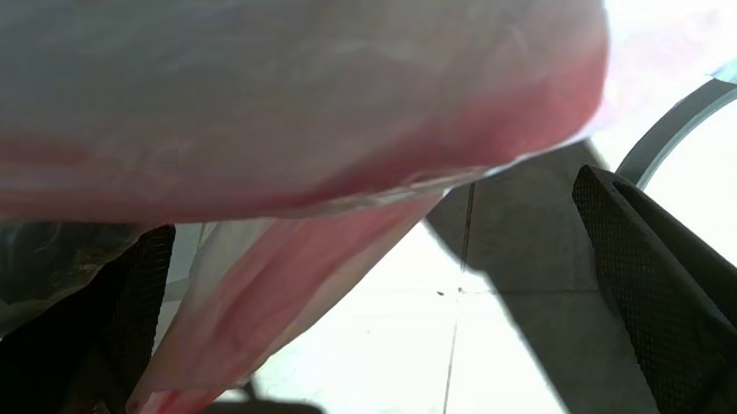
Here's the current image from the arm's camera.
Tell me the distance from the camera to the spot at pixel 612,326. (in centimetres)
43.5
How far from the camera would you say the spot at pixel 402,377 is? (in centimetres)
44.6
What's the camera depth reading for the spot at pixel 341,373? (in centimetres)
44.1
